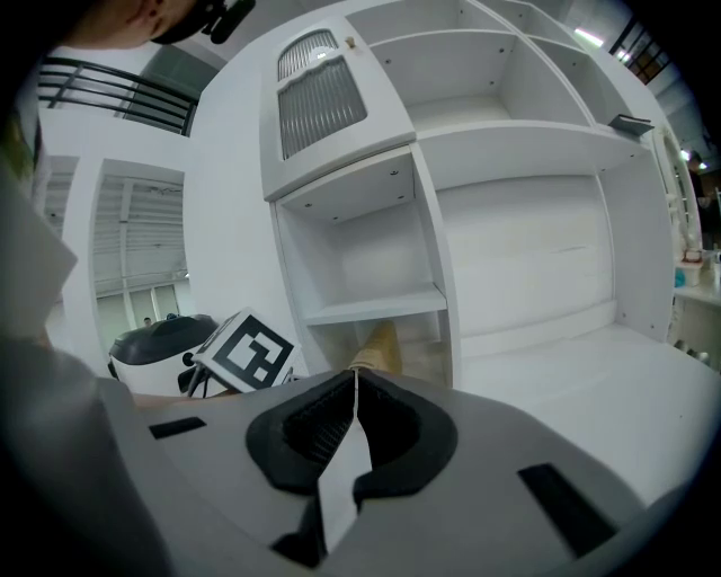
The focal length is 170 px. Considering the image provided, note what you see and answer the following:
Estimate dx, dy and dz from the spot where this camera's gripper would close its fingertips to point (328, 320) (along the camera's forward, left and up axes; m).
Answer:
(0.196, 0.051, -0.011)

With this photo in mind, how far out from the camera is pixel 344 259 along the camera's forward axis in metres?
0.526

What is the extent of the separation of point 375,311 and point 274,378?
0.595 ft

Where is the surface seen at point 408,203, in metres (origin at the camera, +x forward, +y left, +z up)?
(0.439, -0.134, 0.229)

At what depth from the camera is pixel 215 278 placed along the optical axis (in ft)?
2.748

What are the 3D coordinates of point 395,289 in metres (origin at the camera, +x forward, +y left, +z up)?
(0.487, -0.104, -0.010)

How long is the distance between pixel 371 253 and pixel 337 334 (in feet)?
0.820

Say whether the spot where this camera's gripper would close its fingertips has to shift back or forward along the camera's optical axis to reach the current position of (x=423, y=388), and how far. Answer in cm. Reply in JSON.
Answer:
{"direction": "back", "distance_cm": 2.8}

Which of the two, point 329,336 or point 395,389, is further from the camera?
point 329,336

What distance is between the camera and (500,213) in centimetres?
36.8

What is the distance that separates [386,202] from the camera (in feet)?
1.366

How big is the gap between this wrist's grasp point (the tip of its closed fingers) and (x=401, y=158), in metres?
0.292

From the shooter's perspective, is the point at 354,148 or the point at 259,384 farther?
the point at 354,148

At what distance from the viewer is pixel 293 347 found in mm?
149

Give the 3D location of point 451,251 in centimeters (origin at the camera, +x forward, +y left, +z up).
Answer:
(42.7, -24.8, 9.2)

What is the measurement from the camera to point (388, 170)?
26.2 cm

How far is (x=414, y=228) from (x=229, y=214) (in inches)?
35.64

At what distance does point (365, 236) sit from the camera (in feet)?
1.626

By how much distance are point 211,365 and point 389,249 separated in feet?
1.509

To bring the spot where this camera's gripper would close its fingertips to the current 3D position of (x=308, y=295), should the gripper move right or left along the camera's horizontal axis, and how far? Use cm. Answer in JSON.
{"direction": "left", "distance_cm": 10.2}

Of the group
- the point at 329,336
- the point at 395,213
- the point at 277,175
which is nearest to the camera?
the point at 277,175

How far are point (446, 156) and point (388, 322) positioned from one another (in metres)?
0.445

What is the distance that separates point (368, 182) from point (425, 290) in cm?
24.6

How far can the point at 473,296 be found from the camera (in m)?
0.420

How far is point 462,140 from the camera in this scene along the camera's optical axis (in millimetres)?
202

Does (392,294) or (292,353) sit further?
(392,294)

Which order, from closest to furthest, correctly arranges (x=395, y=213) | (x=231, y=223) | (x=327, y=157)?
1. (x=327, y=157)
2. (x=395, y=213)
3. (x=231, y=223)
